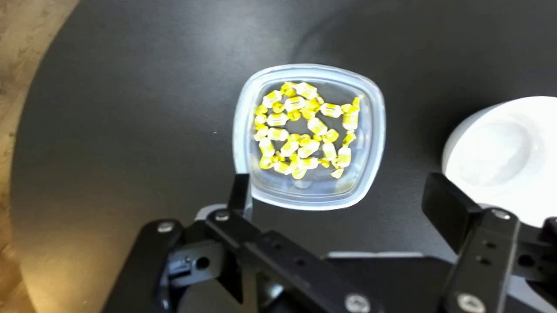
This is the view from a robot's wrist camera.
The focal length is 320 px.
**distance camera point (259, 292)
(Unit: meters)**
0.100 meters

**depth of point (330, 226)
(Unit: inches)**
18.5 inches

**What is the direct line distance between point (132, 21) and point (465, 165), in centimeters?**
46.8 centimeters

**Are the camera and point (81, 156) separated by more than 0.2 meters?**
yes

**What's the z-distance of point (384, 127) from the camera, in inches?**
15.7 inches

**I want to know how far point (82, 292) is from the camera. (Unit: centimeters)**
56.3 centimeters

